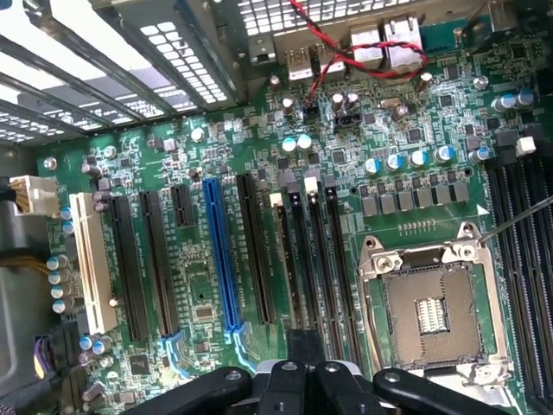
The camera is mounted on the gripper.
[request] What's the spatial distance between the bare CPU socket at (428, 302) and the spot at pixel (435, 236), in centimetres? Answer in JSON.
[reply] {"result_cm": 3.9}
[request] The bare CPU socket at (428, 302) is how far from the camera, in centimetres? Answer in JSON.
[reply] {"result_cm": 19.9}
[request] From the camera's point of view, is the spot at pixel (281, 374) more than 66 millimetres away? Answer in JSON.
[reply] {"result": true}
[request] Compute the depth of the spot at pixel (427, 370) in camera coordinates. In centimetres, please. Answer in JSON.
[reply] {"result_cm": 19.8}
